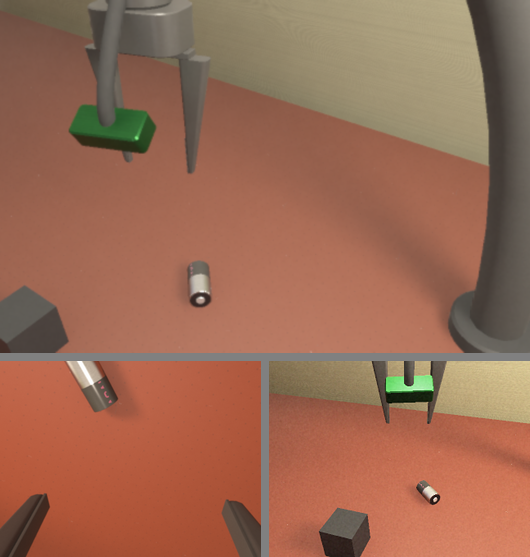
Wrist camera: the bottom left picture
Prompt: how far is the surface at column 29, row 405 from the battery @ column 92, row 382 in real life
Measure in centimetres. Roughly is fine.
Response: 8 cm

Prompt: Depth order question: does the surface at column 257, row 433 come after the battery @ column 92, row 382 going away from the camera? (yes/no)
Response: yes

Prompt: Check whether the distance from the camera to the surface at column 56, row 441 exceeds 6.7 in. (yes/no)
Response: yes

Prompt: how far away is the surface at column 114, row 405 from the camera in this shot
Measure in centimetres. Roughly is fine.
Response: 22 cm

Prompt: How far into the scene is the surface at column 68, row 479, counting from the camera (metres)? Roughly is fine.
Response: 0.27 m

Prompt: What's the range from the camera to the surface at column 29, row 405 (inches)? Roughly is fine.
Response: 9 in

